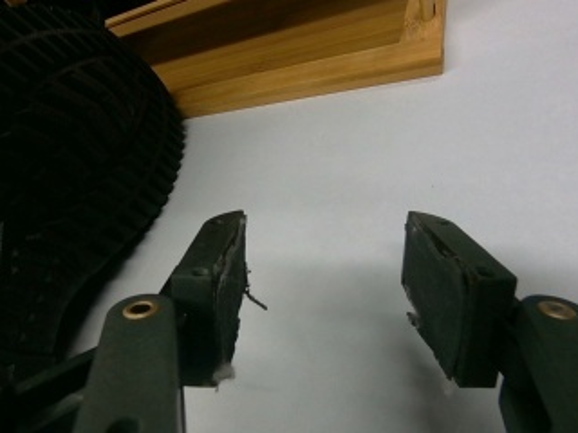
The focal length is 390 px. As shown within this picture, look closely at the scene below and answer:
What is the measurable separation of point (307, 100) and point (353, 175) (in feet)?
0.228

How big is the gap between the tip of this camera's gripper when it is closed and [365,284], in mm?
30

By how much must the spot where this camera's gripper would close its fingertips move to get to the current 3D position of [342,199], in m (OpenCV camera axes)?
(0.012, -0.013, 0.047)

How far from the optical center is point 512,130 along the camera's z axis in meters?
0.147

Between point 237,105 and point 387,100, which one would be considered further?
point 237,105

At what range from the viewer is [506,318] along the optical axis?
0.223 ft

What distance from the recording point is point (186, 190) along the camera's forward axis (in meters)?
0.205

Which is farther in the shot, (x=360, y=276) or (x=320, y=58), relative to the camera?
(x=320, y=58)

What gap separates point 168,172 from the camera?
21.0 cm

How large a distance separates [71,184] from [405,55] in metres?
0.163

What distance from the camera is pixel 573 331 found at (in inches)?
2.33

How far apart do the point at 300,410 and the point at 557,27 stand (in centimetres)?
19.2

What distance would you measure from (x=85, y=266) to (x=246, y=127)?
0.109 m

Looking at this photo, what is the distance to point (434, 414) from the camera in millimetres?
100

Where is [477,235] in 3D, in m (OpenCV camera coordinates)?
(0.061, 0.006, 0.126)

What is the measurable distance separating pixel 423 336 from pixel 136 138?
16.7cm

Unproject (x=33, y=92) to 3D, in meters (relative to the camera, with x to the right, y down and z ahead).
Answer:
(-0.105, -0.051, 0.160)

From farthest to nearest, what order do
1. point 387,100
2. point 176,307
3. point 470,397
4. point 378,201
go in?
point 387,100 → point 378,201 → point 470,397 → point 176,307

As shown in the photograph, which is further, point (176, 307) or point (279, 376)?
point (279, 376)

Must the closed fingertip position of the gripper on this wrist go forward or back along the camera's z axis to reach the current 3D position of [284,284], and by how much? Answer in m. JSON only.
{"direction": "forward", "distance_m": 0.032}

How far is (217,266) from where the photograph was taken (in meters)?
0.076

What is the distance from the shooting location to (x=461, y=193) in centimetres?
13.9

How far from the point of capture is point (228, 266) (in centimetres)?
8.2

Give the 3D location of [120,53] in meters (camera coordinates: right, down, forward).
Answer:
(-0.094, -0.091, 0.218)

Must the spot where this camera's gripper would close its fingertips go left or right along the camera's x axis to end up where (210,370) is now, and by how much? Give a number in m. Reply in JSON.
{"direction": "left", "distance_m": 0.025}

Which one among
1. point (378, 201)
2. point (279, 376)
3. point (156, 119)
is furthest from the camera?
point (156, 119)

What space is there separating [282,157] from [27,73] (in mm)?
113
